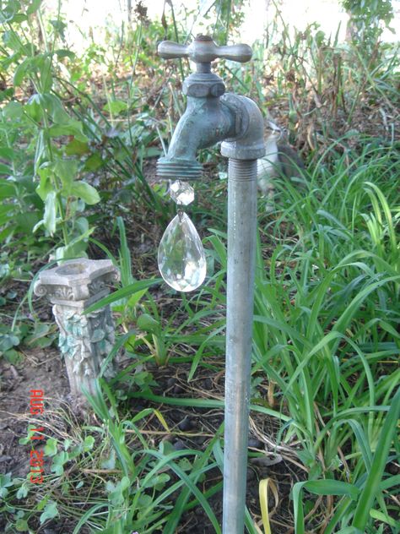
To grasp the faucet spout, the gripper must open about 1.2 inches.
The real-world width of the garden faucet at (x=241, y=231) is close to 3.5 inches.
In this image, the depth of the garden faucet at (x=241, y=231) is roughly 26.9 inches.
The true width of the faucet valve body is 2.3 inches.
